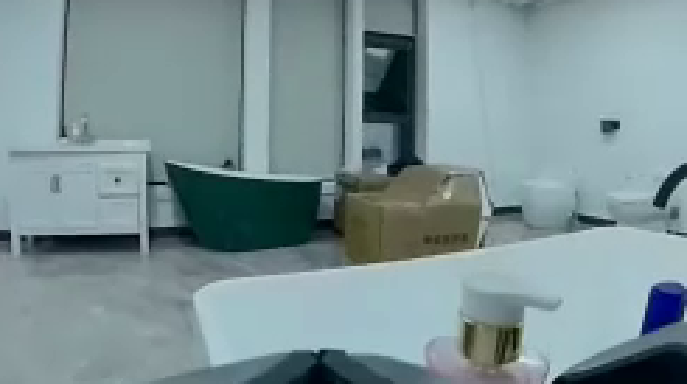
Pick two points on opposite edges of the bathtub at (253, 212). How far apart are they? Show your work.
Real span ≈ 104.6 cm
Edges: (181, 204), (315, 219)
Span in the image = √((315 - 181)² + (219 - 204)²) = 135 px
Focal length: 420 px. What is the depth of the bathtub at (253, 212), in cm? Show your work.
Distance from the camera = focal length × real span / span in the image = 420 × 104.6 / 135 = 325.4 cm
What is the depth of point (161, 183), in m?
3.370
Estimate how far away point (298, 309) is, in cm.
77.8
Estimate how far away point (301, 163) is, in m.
3.886
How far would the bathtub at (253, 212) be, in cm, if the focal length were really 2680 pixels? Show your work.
Distance from the camera = focal length × real span / span in the image = 2680 × 104.6 / 135 = 2076.5 cm
